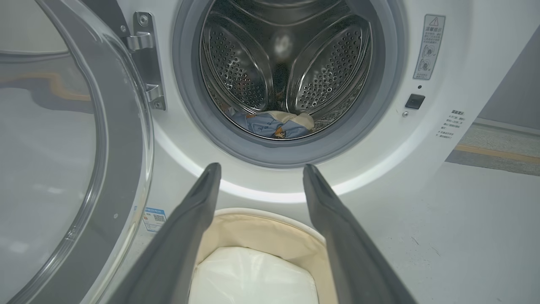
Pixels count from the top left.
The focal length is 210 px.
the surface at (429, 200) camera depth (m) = 0.833
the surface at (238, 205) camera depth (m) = 0.445
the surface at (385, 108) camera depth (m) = 0.314
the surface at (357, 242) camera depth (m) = 0.058
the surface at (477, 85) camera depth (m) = 0.268
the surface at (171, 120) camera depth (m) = 0.350
